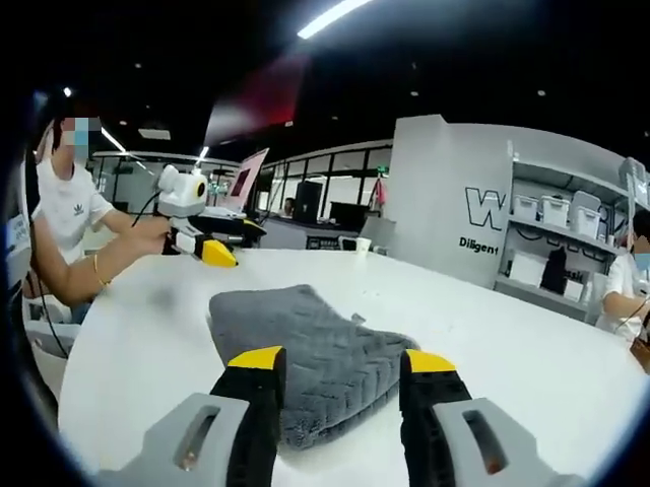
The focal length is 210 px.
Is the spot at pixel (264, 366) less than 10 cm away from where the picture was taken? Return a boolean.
true
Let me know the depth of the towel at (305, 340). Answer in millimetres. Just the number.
228
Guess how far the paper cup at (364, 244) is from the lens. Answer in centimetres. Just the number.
103.4
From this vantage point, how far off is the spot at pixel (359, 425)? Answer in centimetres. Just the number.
14.8
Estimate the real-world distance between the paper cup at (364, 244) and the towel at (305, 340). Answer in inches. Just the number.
33.0
